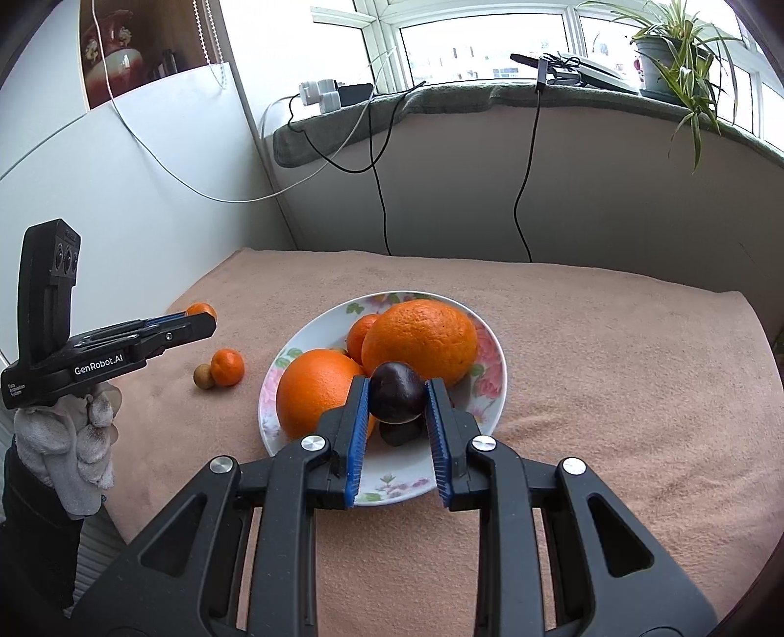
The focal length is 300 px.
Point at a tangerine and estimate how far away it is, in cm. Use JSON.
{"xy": [426, 334], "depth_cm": 16.4}
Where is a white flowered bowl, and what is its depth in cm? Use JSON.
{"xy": [396, 474], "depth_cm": 15.7}
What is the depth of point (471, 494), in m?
0.063
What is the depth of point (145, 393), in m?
0.277
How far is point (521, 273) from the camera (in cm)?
29.7
